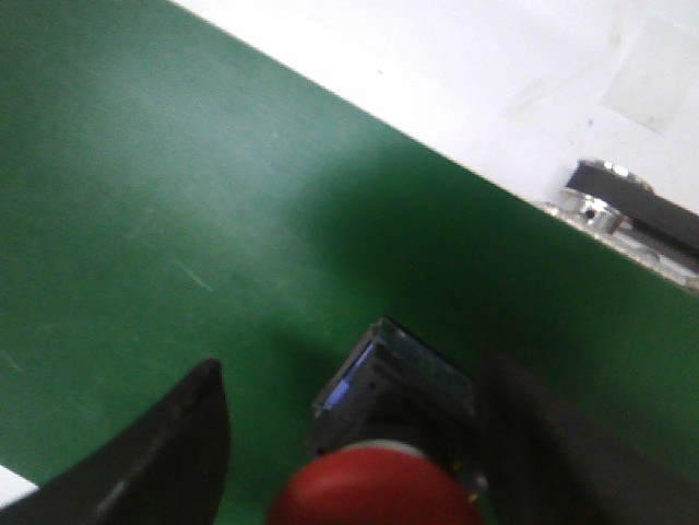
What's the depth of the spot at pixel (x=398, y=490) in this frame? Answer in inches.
3.6 inches.
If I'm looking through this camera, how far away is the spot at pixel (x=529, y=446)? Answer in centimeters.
8.7 centimeters.
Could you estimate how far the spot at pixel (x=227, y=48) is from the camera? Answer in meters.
0.153 meters.
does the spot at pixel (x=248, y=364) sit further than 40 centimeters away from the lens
No.
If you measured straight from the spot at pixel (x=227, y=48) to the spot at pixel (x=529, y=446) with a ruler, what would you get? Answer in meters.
0.127 meters.
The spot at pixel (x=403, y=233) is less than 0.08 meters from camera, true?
No.
